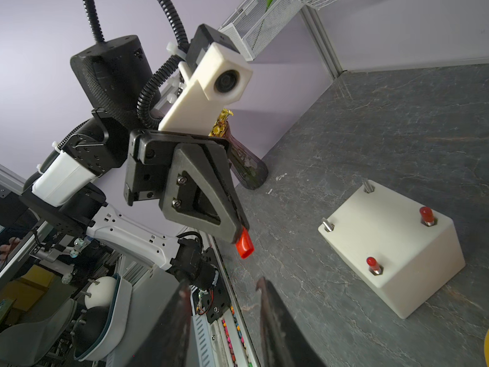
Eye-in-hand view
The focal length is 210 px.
Check: the single red sleeve at (245, 248) lies to the left of the end effector?

no

How far must the jaws travel forward to reach the level of the single red sleeve at (245, 248)? (in centimeters) Answer in a sentence.

The approach depth from the fingertips to the single red sleeve at (245, 248) is about 4.0 cm.

